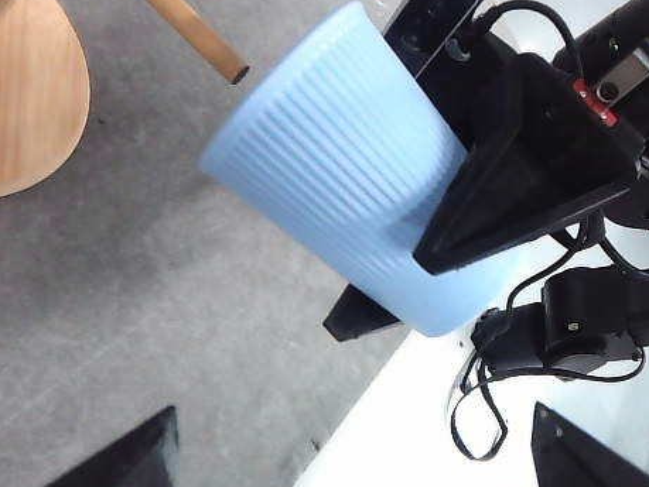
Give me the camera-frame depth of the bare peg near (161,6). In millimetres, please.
255 millimetres
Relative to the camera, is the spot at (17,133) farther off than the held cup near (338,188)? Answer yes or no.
yes
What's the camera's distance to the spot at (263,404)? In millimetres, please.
414 millimetres
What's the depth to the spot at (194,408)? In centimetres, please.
38.1 centimetres
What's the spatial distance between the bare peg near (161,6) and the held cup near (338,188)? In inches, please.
4.7 inches
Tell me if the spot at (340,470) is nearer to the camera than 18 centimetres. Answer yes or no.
no
